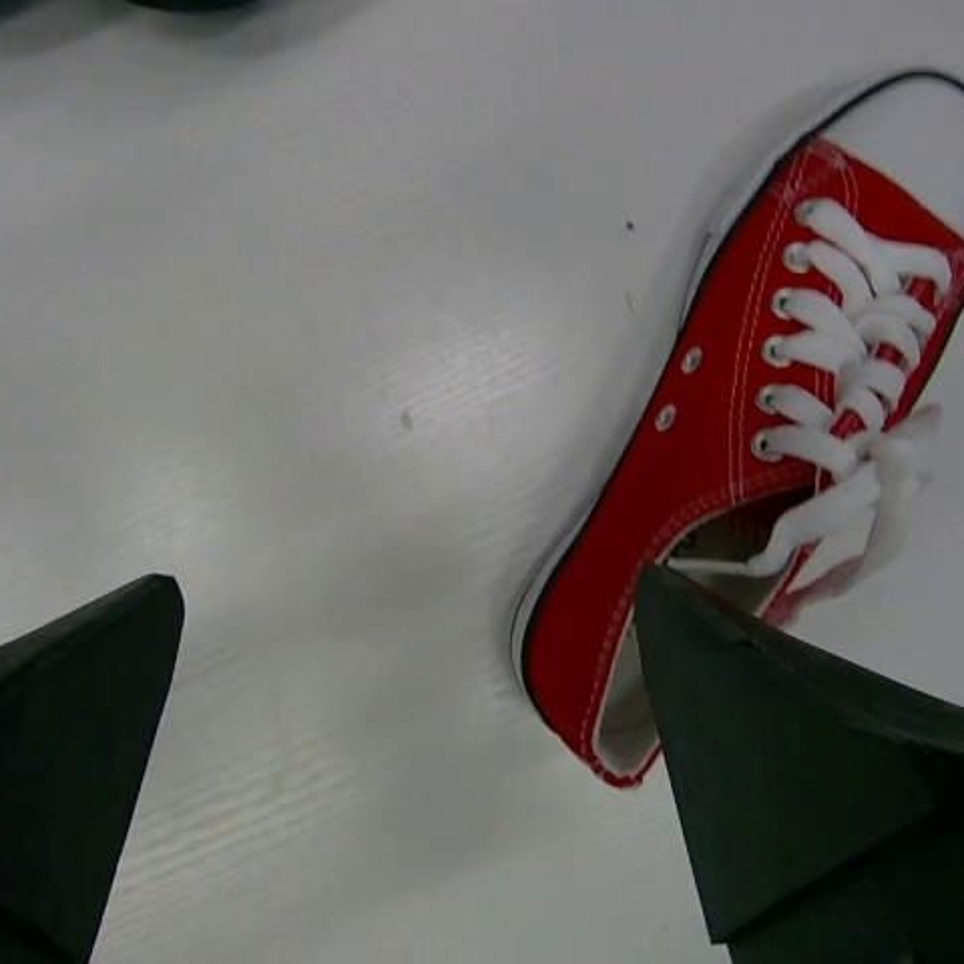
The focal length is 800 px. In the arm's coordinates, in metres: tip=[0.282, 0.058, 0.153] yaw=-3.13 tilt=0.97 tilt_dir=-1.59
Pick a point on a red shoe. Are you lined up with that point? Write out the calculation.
Red shoe: at (780, 436)
Going straight down, the gripper lands at: (404, 576)
Offset right in the picture: about 0.101 m
Offset up in the picture: about 0.038 m
Picture right, in the arm's axes = (cos(yaw), sin(yaw)) = (cos(-3.13), sin(-3.13)) = (-1.000, -0.012)
Picture up, in the arm's axes = (-sin(yaw), cos(yaw)) = (0.012, -1.000)
Move = offset right * picture right + offset up * picture up = 0.101 * (-1.000, -0.012) + 0.038 * (0.012, -1.000) = (-0.101, -0.039) m
Goal = tip + move = (0.282, 0.058) + (-0.101, -0.039) = (0.181, 0.019) m
Length of the move = sqrt((-0.101)^2 + (-0.039)^2) = 0.108 m
Lined up (within 0.02 m)? 0.108 >= 0.02, so no
